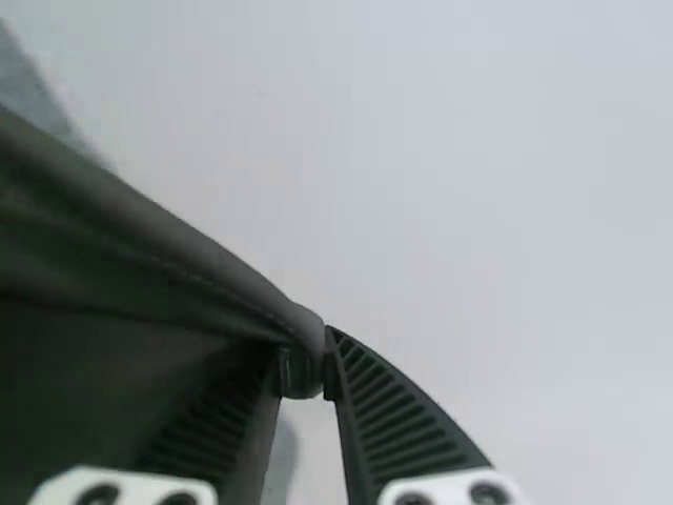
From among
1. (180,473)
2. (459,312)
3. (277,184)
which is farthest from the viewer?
(459,312)

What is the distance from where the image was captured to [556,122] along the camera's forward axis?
1.214ft

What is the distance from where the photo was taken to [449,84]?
1.196ft

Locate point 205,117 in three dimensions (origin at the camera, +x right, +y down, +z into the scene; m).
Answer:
(-0.116, -0.111, 0.390)

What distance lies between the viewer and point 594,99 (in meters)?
0.36

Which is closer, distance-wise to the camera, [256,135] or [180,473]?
[180,473]

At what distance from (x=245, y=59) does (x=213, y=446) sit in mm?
340

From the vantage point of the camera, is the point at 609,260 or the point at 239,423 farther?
the point at 609,260

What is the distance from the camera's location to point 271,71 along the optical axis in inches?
14.53

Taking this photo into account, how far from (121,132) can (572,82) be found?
0.36 m

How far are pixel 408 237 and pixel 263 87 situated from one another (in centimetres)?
17.6

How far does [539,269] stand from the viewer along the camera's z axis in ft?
1.43

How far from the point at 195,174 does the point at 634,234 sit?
383 millimetres

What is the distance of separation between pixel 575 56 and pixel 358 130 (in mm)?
169

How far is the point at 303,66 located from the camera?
0.37m

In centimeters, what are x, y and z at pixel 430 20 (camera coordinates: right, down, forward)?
(6.1, -17.0, 34.9)

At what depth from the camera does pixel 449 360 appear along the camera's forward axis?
0.50m

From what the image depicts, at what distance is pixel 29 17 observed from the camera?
0.34 meters

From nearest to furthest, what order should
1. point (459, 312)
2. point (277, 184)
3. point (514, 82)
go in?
point (514, 82)
point (277, 184)
point (459, 312)

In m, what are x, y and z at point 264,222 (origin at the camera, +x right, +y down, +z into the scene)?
(-0.076, -0.028, 0.436)

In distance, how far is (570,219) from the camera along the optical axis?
405 millimetres

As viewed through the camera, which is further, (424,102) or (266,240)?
(266,240)

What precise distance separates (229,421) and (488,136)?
1.122 ft
